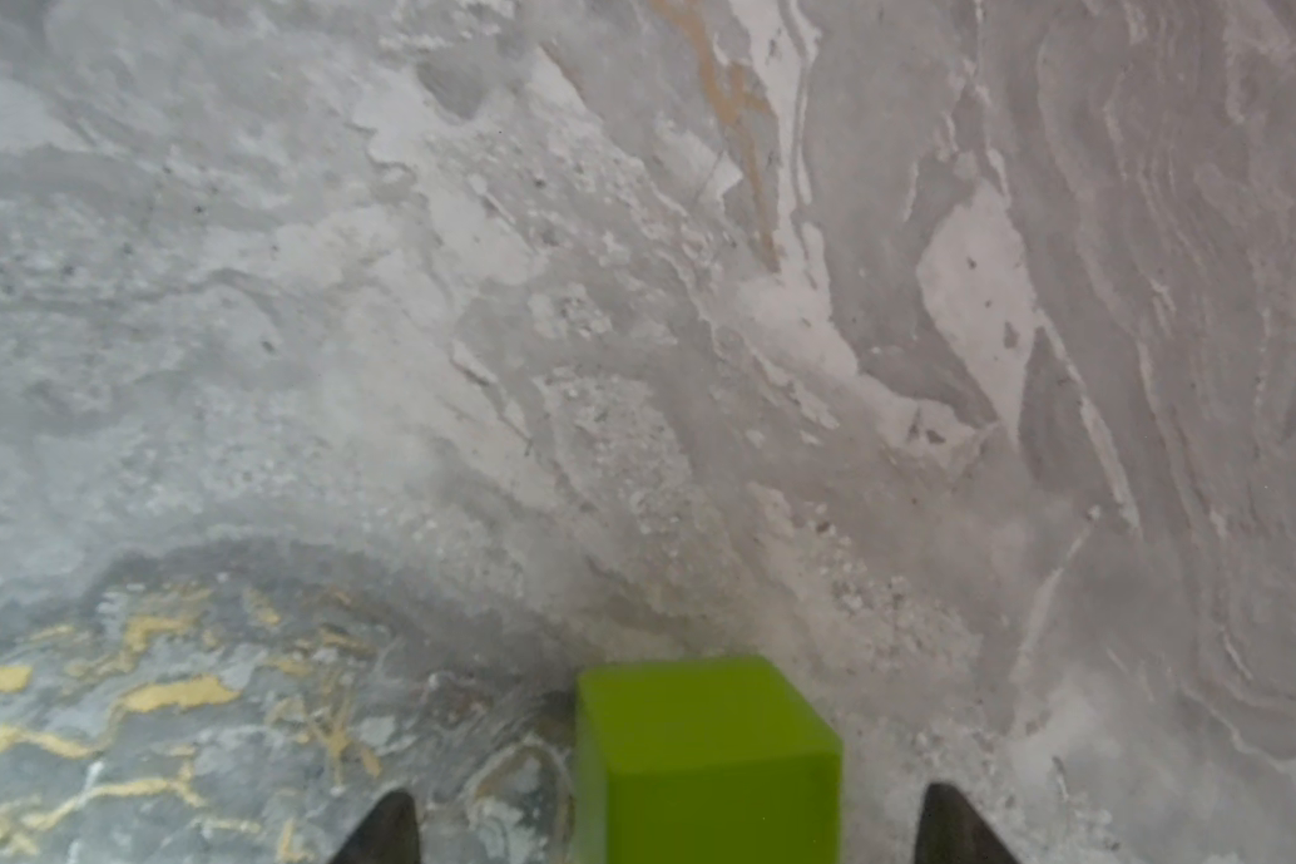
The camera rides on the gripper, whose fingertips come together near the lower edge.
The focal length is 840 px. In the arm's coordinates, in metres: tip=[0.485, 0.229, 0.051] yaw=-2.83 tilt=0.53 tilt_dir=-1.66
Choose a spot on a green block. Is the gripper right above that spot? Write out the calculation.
Green block: at (706, 855)
Spot straight below the gripper: (679, 836)
Error right in the picture: about 0.004 m
Error up in the picture: about -0.002 m
Picture right, in the arm's axes = (cos(yaw), sin(yaw)) = (cos(-2.83), sin(-2.83)) = (-0.952, -0.307)
Picture up, in the arm's axes = (-sin(yaw), cos(yaw)) = (0.307, -0.952)
Move = error right * picture right + error up * picture up = 0.004 * (-0.952, -0.307) + (-0.002) * (0.307, -0.952) = (-0.004, 0.001) m
Goal = tip + move = (0.485, 0.229) + (-0.004, 0.001) = (0.481, 0.230) m
Length of the move = sqrt((-0.004)^2 + 0.001^2) = 0.004 m
Lined up (within 0.02 m)? 0.004 < 0.02, so yes
